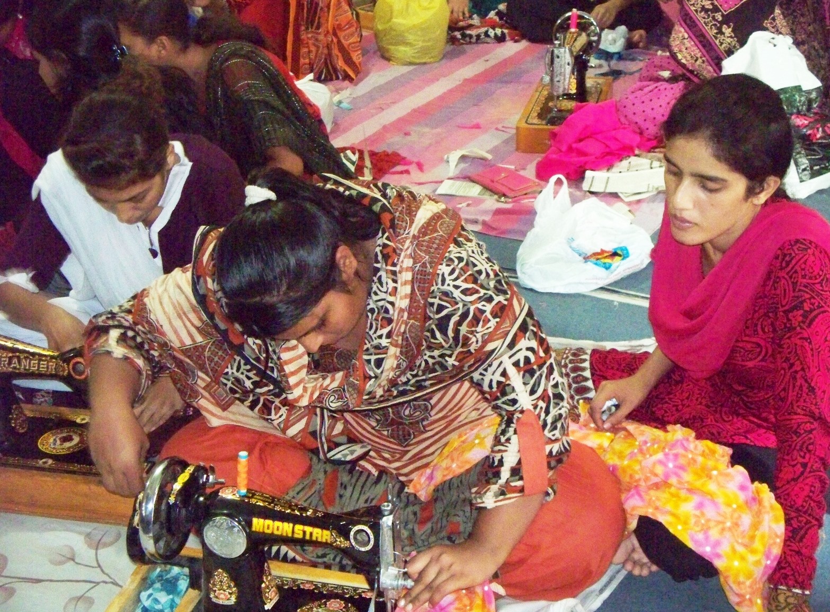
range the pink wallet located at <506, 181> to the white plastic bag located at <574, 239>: 0.45m
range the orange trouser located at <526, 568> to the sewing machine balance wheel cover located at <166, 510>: 0.60m
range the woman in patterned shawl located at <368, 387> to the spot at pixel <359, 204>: 0.28m
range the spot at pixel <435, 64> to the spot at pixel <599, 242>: 1.62m
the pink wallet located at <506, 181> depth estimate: 3.40m
